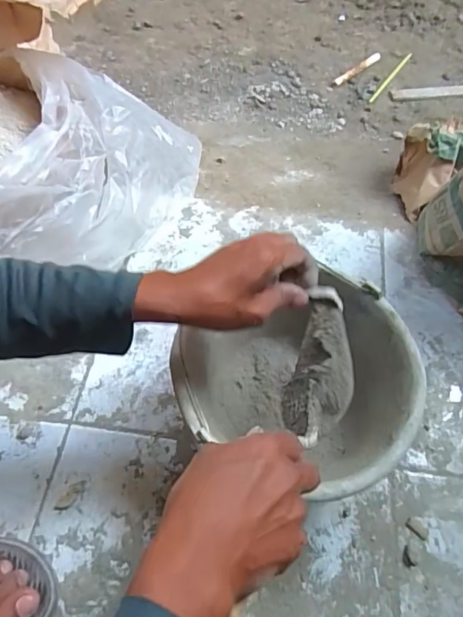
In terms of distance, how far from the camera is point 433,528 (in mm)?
558

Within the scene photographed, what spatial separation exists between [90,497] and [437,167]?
2.266 feet

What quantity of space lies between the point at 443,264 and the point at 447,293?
47 millimetres

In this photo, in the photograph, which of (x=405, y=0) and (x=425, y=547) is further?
(x=405, y=0)

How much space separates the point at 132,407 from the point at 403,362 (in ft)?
1.11

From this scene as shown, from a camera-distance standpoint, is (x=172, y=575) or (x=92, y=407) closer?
(x=172, y=575)

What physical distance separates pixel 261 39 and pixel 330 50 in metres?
0.18

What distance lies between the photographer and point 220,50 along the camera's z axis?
1.13m

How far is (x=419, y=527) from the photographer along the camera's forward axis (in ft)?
1.83

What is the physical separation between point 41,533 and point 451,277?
62.0cm

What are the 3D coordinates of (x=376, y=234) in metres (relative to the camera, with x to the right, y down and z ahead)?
(0.241, -0.125, 0.765)

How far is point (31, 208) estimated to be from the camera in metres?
0.62

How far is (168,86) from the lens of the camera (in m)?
1.06

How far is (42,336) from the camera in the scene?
403 millimetres

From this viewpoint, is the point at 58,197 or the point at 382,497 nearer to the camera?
the point at 382,497

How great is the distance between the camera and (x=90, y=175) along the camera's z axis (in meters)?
0.69

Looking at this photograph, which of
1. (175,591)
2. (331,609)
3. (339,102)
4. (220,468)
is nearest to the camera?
(175,591)

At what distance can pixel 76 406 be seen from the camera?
62.5 centimetres

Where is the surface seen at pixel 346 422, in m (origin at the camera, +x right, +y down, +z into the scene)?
(0.136, 0.132, 0.567)

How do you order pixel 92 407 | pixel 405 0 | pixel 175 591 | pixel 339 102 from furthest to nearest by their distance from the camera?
1. pixel 405 0
2. pixel 339 102
3. pixel 92 407
4. pixel 175 591

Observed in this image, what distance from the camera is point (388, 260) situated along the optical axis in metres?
0.74

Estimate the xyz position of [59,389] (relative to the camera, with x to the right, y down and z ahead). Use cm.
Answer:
(-21.9, 10.0, 63.5)

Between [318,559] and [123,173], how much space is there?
0.56m
